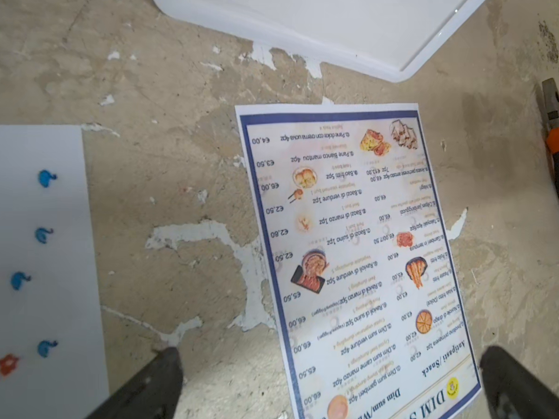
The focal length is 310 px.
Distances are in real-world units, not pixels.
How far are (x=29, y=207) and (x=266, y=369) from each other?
11.7 cm

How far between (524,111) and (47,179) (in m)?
0.401

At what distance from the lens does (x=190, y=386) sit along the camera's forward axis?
15.0cm

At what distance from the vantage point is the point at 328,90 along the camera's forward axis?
19.7cm

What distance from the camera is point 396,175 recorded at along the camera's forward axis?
0.210 metres

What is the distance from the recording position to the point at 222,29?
17.2 centimetres

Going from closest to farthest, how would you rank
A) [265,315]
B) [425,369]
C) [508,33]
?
[265,315]
[425,369]
[508,33]

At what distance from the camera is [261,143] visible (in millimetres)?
174

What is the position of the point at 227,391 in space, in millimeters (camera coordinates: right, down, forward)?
(-22, 78, 155)

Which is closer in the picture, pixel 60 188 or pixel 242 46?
pixel 60 188

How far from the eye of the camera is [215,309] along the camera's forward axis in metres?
0.156

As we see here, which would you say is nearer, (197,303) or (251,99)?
(197,303)

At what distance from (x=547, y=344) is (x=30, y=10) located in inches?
16.66

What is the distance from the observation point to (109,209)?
146 millimetres

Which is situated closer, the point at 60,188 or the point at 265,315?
the point at 60,188

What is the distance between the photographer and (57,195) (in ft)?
0.457

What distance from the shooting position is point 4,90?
13.7cm

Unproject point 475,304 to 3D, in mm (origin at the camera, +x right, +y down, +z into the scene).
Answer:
(157, 72, 229)

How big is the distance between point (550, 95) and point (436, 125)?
0.654 feet

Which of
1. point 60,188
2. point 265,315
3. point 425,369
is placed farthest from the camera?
point 425,369

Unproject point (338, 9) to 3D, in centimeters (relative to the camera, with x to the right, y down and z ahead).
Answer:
(3.3, -10.4, 16.5)

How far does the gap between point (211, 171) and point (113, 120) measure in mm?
44

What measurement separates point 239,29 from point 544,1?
470 millimetres
